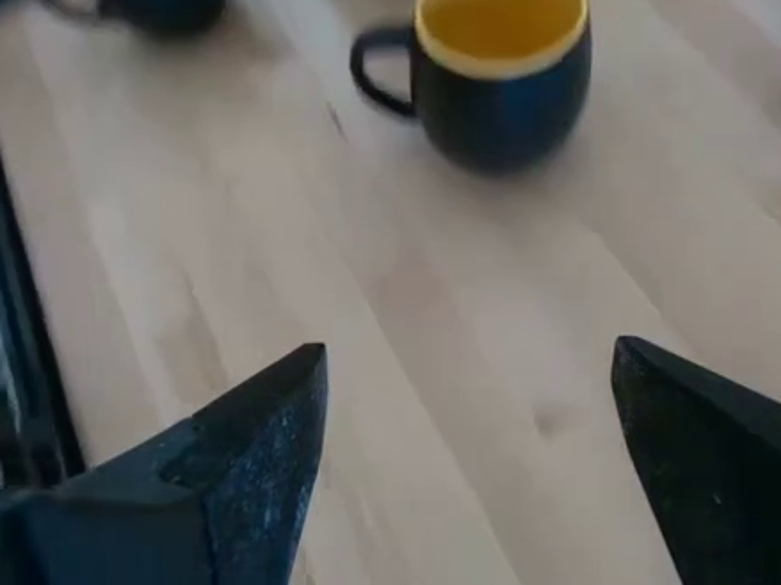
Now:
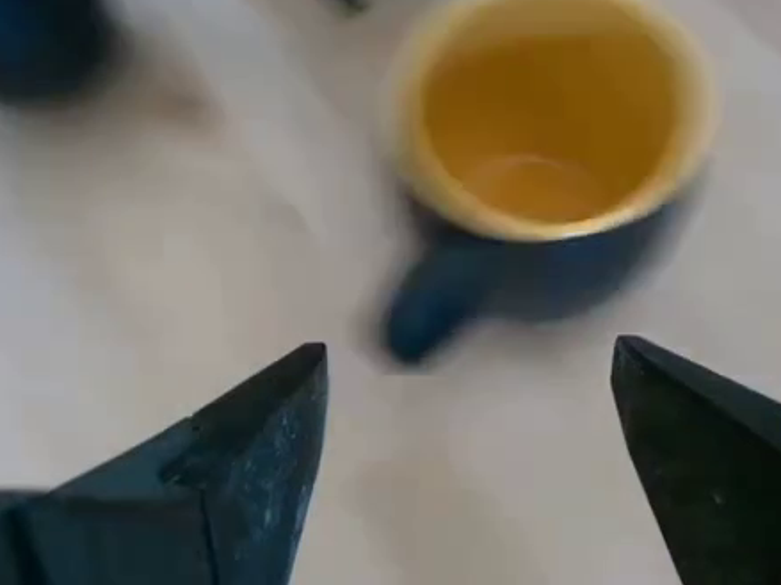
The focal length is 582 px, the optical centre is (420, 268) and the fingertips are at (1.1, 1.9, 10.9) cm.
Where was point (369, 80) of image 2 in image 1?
[392, 17]
